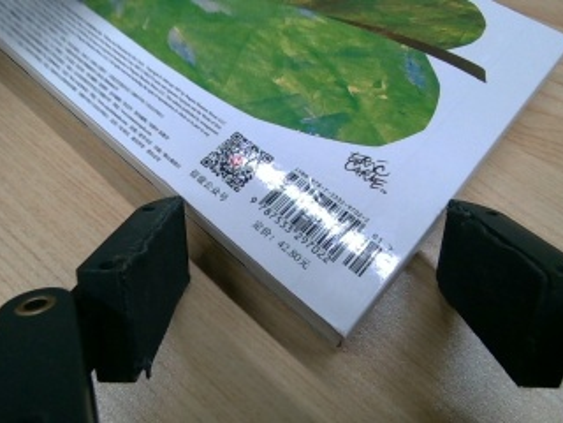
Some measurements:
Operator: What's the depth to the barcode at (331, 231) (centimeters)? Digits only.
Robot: 8.2
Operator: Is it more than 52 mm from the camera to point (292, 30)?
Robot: Yes
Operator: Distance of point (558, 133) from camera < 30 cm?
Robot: Yes
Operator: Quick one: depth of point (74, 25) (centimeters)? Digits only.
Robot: 12.8
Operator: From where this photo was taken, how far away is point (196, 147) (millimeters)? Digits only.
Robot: 93
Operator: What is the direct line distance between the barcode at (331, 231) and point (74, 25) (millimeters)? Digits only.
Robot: 115
